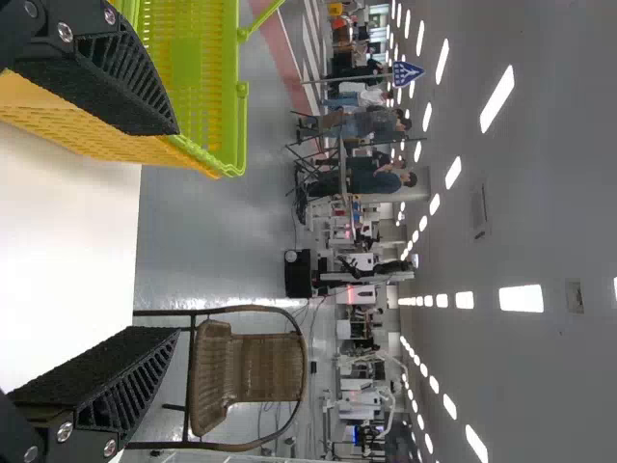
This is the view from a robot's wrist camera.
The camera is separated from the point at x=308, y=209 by 21 feet.
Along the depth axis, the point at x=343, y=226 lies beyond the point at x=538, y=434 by 12 feet.
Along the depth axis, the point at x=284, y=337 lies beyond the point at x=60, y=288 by 5 feet.
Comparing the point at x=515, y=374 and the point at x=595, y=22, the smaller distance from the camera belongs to the point at x=595, y=22.
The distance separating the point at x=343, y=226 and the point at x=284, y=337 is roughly 19 feet.
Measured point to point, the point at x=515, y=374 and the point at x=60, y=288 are 16 feet apart.
